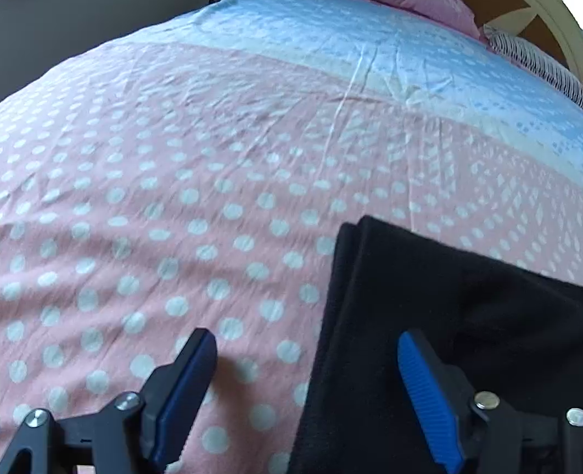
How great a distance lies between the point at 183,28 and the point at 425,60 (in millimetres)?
394

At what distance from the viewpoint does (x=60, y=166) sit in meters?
0.168

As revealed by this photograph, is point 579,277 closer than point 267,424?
No

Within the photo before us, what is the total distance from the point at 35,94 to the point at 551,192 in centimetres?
53.0

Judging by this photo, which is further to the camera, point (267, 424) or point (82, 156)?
point (82, 156)

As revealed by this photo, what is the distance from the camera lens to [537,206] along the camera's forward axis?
24.6 cm

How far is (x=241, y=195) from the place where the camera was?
176 millimetres

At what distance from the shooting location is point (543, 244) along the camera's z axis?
210 mm

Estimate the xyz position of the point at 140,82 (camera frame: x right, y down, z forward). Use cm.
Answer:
(-13.4, -13.7, 25.3)

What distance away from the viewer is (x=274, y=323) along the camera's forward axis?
0.133 m

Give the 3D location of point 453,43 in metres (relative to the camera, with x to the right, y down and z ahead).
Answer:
(0.460, -0.568, 0.775)

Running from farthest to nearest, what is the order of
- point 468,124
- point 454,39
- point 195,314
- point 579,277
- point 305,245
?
point 454,39 > point 468,124 > point 579,277 > point 305,245 > point 195,314

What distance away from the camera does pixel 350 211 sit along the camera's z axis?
18.6 cm

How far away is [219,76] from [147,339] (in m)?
0.246

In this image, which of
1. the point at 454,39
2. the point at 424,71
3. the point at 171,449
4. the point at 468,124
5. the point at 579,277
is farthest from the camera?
the point at 454,39

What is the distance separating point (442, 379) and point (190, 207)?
5.36 inches

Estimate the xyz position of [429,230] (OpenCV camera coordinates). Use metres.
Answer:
(0.082, -0.004, 0.190)

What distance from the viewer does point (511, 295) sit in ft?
0.432

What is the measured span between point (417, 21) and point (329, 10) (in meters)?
0.426

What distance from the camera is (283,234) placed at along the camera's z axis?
0.165m

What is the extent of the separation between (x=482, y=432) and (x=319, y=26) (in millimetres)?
601

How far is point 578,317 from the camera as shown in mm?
133

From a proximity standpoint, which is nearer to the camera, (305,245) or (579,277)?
(305,245)
